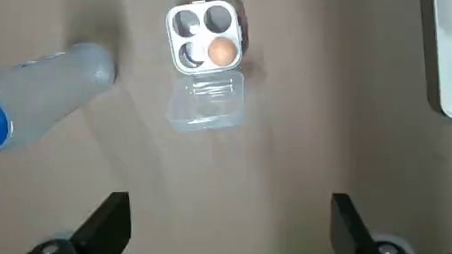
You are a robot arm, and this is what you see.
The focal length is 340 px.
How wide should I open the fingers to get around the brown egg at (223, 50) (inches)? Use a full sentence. The brown egg at (223, 50) is approximately 1.5 inches in width.
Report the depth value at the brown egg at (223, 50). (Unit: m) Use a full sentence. The estimated depth of the brown egg at (223, 50) from the camera is 0.483 meters.
